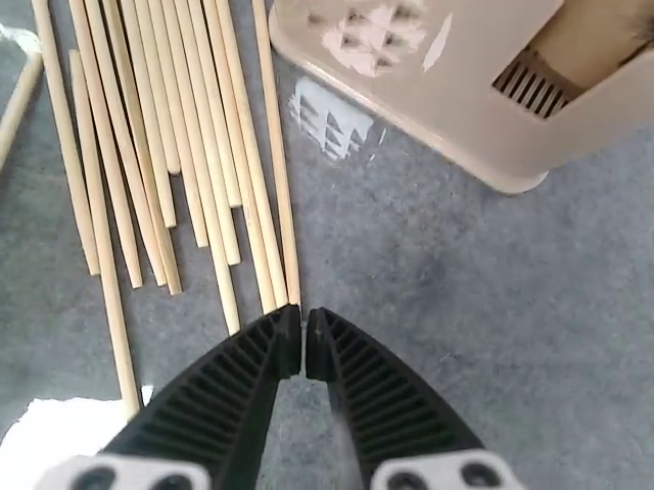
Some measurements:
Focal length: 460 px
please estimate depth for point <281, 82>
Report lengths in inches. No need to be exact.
8
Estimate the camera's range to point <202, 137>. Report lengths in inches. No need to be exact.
8
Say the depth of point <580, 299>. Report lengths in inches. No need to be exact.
8
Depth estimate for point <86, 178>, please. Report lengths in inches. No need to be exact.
8
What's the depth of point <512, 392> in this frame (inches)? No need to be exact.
8
